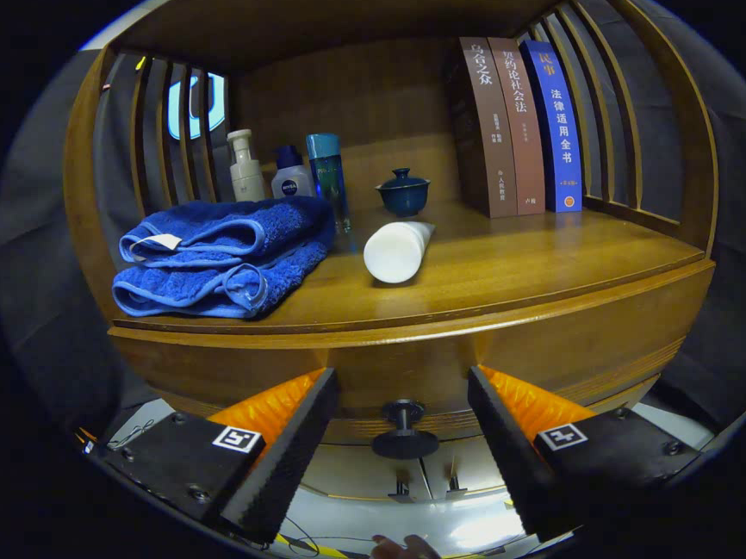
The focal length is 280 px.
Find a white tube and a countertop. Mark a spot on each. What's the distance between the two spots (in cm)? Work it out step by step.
White tube: at (397, 251), depth ~ 17.2 cm
Countertop: at (517, 266), depth ~ 18.0 cm
Gap across the image ~ 8.1 cm
Depth gap = 18.0 - 17.2 = 0.8 cm
Total distance = sqrt(gap across the image**2 + depth gap**2) = sqrt(8.1**2 + 0.8**2) = 8.1 cm
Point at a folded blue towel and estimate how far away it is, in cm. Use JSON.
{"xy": [220, 257], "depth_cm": 16.0}
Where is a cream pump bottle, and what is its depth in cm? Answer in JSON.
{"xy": [245, 167], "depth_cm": 31.5}
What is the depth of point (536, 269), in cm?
17.1
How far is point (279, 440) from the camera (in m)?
0.07
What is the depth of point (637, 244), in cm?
17.9
